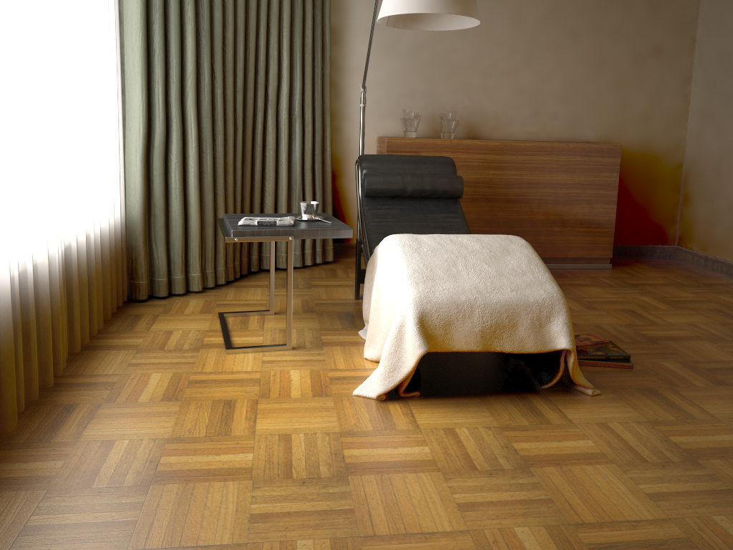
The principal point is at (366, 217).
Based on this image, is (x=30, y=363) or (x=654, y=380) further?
(x=654, y=380)

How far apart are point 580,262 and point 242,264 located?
2.39 metres

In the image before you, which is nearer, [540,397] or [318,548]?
[318,548]

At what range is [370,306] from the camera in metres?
2.87

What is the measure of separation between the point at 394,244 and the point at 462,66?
2509mm

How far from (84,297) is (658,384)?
230 cm

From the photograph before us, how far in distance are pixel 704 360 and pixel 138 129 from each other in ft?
9.41

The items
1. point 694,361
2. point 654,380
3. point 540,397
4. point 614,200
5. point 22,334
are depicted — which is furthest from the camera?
point 614,200

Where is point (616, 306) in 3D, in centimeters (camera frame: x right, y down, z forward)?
(141, 50, 356)

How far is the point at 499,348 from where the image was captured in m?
2.22

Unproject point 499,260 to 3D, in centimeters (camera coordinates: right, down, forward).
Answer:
(52, 16, 246)

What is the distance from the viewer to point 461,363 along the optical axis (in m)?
2.61

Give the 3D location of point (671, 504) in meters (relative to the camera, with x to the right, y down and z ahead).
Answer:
(0.79, 0.74, 1.64)

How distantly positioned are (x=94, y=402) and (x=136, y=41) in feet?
5.99

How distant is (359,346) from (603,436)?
1.11 m

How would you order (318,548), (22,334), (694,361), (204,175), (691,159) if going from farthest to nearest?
(691,159)
(204,175)
(694,361)
(22,334)
(318,548)

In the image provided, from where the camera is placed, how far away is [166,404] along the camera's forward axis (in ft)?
7.02

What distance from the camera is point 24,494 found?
5.26 feet

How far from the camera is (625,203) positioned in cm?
497

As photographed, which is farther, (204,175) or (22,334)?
(204,175)

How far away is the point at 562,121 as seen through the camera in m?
4.80

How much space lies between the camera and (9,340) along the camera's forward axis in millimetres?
1821

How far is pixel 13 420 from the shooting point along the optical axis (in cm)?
185
